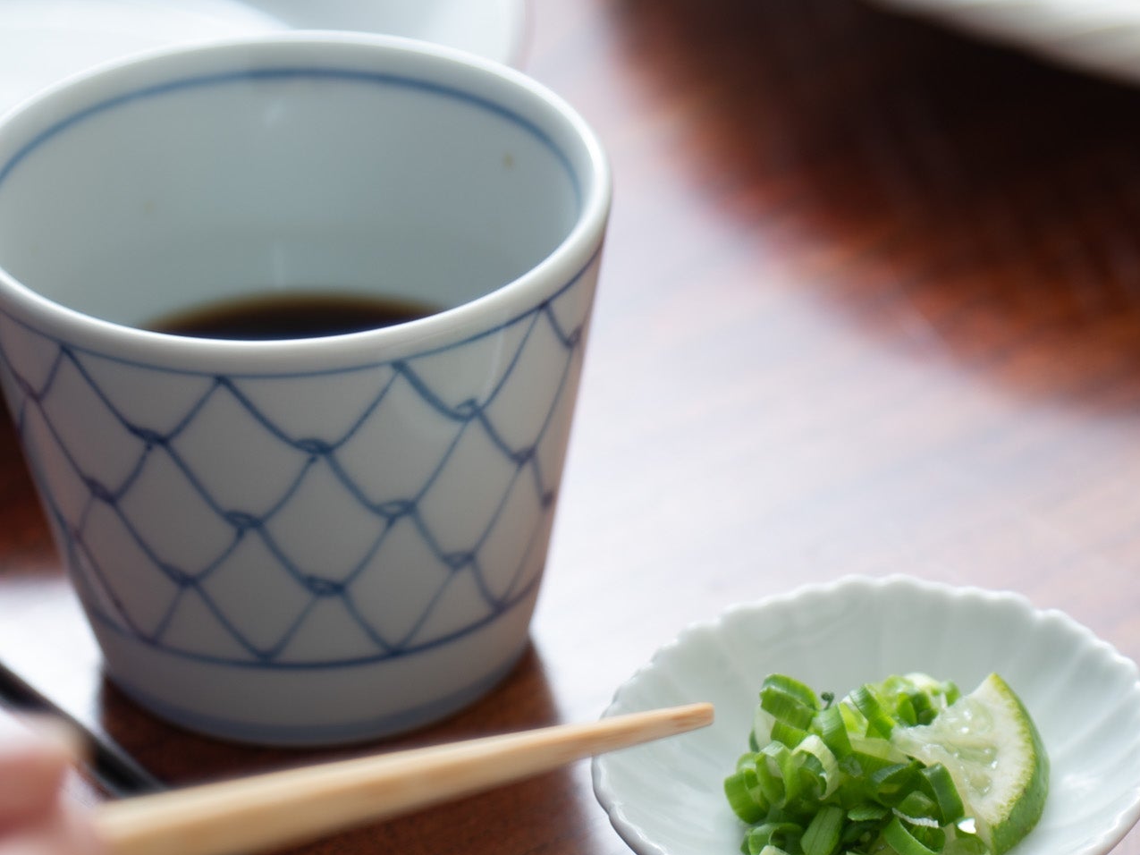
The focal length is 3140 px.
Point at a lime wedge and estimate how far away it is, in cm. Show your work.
Position in the image: (987, 759)
Opposite edges: (955, 700), (1026, 831)
Span in the image = √((1026 - 955)² + (831 - 700)²) = 149 px
Actual span ≈ 2.2 cm
Depth = focal length × actual span / span in the image = 3140 × 2.2 / 149 = 46.4 cm
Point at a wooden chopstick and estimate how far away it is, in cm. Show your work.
Position in the image: (347, 793)
Opposite edges: (105, 847), (712, 713)
Span in the image = √((712 - 105)² + (847 - 713)²) = 622 px
Actual span ≈ 7.3 cm
Depth = focal length × actual span / span in the image = 3140 × 7.3 / 622 = 36.9 cm
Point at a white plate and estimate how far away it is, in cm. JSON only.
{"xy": [873, 648], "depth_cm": 50.2}
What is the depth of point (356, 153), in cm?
51.5
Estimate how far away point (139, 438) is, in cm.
45.8
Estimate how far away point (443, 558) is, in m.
0.483
